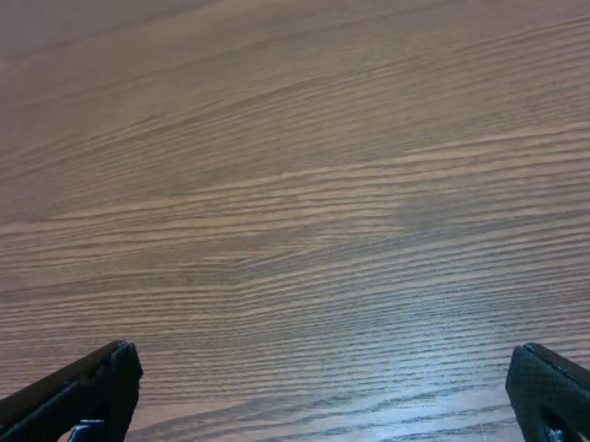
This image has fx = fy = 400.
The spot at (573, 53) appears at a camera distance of 0.292 m.
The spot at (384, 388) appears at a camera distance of 0.194 m.
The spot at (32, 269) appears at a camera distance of 0.332 m.
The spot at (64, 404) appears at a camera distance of 0.072 m.
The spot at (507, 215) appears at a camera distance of 0.228 m.
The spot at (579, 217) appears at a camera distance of 0.213 m.
